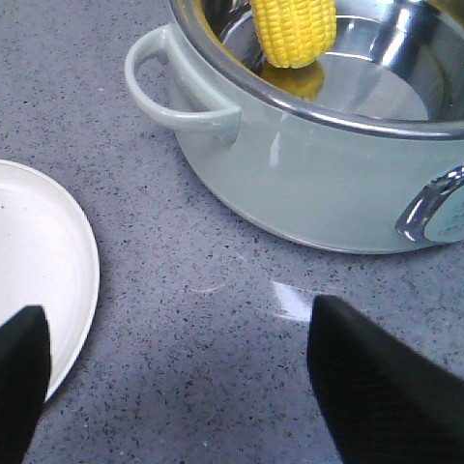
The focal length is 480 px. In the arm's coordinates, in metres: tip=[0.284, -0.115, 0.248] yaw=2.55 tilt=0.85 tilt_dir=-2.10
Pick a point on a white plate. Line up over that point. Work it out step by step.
White plate: pixel (22, 241)
Going straight down, the gripper lands at: (192, 404)
Error right in the picture: about -0.115 m
Error up in the picture: about 0.106 m
Picture right, in the arm's axes = (cos(yaw), sin(yaw)) = (cos(2.55), sin(2.55)) = (-0.830, 0.558)
Picture up, in the arm's axes = (-sin(yaw), cos(yaw)) = (-0.558, -0.830)
Move = error right * picture right + error up * picture up = -0.115 * (-0.830, 0.558) + 0.106 * (-0.558, -0.830) = (0.036, -0.152) m
Target = tip + move = (0.284, -0.115) + (0.036, -0.152) = (0.320, -0.267) m
Distance to move = sqrt(0.036^2 + (-0.152)^2) = 0.156 m
Lined up before moving (within 0.02 m)? 0.156 >= 0.02, so no
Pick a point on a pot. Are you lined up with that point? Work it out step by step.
Pot: pixel (368, 155)
Going straight down, the gripper lands at: (192, 404)
Error right in the picture: about 0.081 m
Error up in the picture: about 0.092 m
Picture right, in the arm's axes = (cos(yaw), sin(yaw)) = (cos(2.55), sin(2.55)) = (-0.830, 0.558)
Picture up, in the arm's axes = (-sin(yaw), cos(yaw)) = (-0.558, -0.830)
Move = error right * picture right + error up * picture up = 0.081 * (-0.830, 0.558) + 0.092 * (-0.558, -0.830) = (-0.119, -0.031) m
Target = tip + move = (0.284, -0.115) + (-0.119, -0.031) = (0.165, -0.146) m
Distance to move = sqrt((-0.119)^2 + (-0.031)^2) = 0.123 m
Lined up (within 0.02 m)? 0.123 >= 0.02, so no
